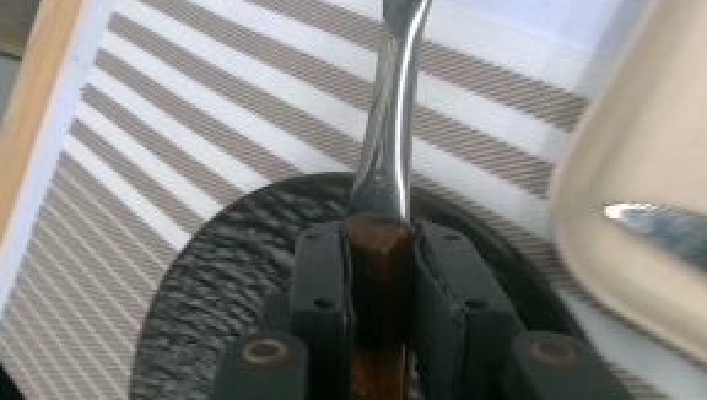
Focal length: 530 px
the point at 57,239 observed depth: 0.32 m
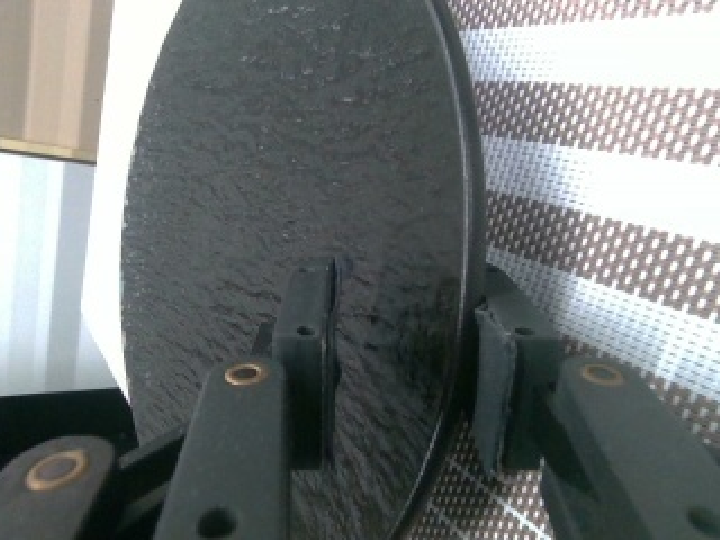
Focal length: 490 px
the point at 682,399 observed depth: 0.08 m
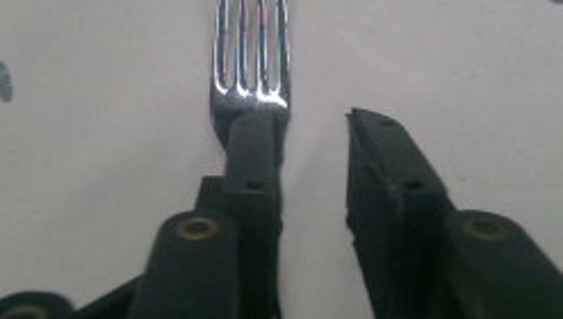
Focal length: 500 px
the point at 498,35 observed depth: 0.16 m
